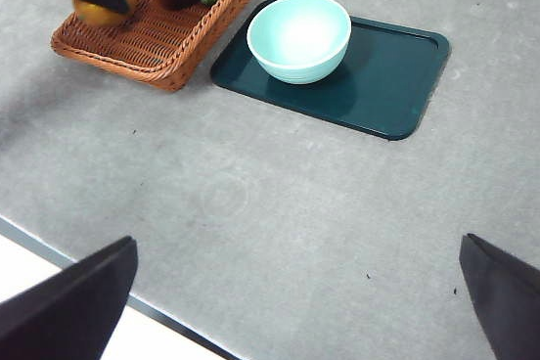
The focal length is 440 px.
(1) For this image, determine the depth of the plate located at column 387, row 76. (in cm) Format: JSON
Solution: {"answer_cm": 52}
(2) What's the horizontal offset of the plate from the tool tip in this view, in cm? Format: JSON Count right as positive.
Solution: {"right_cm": 11}
